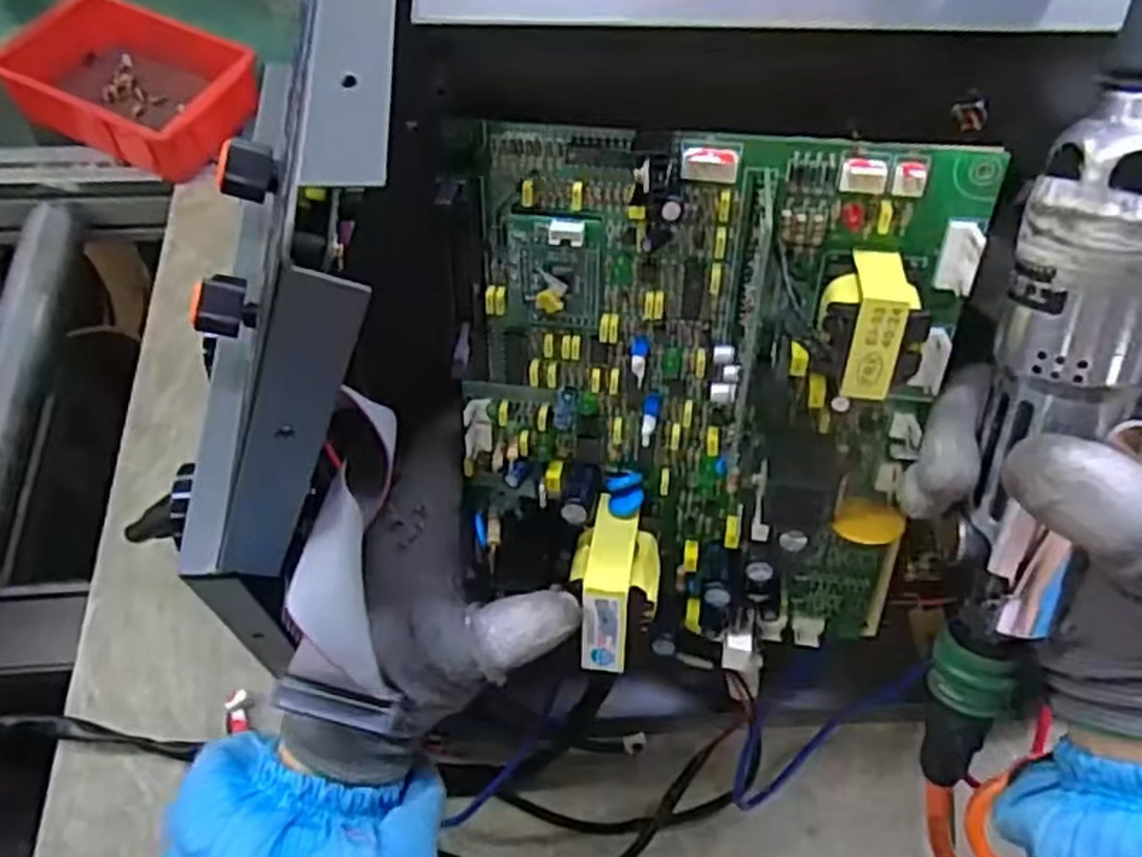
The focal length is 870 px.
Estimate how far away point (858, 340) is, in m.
0.264
